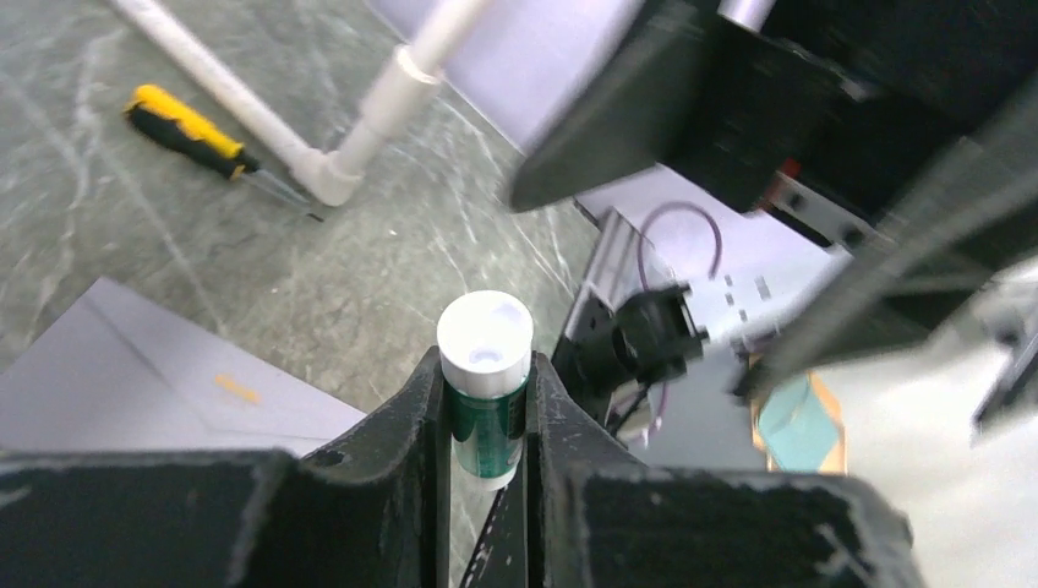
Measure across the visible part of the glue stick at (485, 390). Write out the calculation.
Actual size ≈ 1.6 cm
Opposite edges: (446, 390), (524, 390)
Size in the image = 524 - 446 = 78 px
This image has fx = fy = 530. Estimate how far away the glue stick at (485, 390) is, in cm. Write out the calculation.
Distance from the camera = focal length * actual size / size in the image = 530 * 1.6 / 78 = 10.9 cm
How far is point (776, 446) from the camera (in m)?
0.77
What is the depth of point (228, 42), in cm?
49.7
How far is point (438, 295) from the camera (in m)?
0.52
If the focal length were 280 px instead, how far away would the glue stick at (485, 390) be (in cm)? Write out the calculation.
Distance from the camera = focal length * actual size / size in the image = 280 * 1.6 / 78 = 5.7 cm
